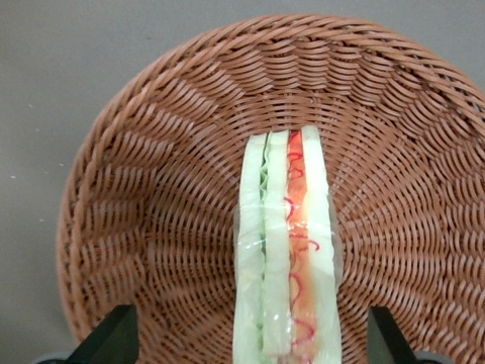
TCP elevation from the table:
12.7 cm
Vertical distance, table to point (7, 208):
0.0 cm
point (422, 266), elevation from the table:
1.6 cm
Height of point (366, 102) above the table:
1.7 cm
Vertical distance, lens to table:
28.5 cm
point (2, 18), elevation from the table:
0.0 cm
